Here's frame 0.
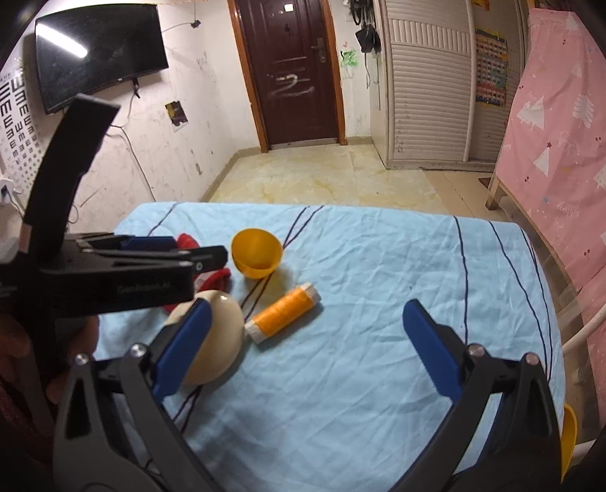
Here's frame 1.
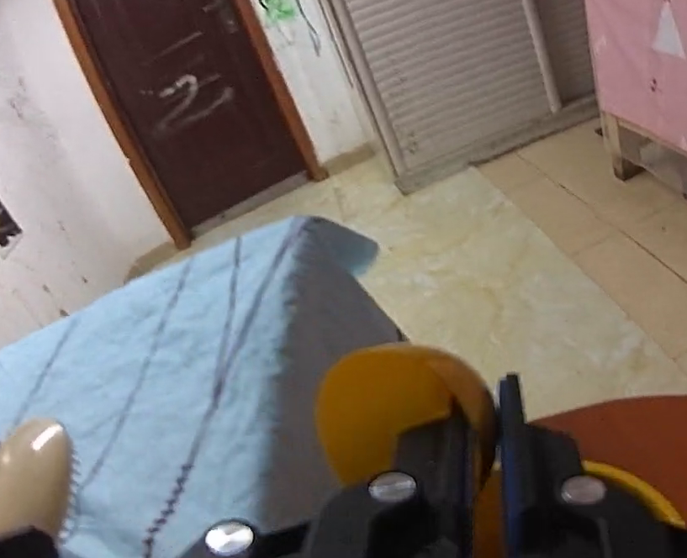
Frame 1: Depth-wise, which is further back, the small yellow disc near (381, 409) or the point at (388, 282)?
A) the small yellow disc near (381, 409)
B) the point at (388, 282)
B
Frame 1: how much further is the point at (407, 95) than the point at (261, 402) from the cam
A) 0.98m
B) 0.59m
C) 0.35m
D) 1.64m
D
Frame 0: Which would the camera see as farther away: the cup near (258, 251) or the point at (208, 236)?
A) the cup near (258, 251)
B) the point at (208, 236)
B
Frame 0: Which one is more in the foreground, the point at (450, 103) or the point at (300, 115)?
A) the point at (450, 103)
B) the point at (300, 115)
A
